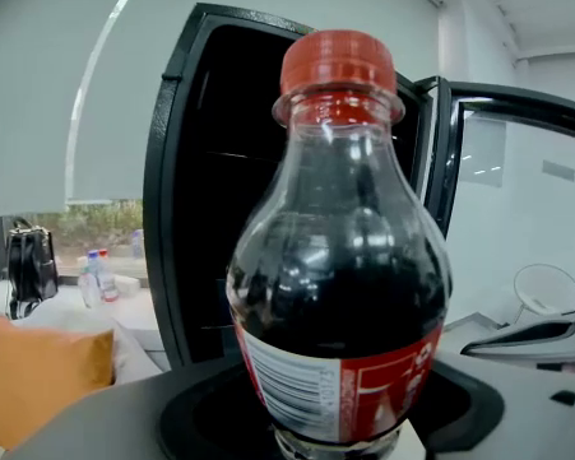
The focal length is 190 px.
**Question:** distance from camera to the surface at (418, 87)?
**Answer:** Maybe 23.5 cm.

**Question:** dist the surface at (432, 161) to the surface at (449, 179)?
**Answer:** I'd say 3.6 cm.

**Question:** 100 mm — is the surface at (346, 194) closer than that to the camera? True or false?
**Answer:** true

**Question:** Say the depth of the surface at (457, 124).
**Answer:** 20.0 cm from the camera.

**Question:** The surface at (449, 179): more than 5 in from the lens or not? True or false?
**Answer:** true

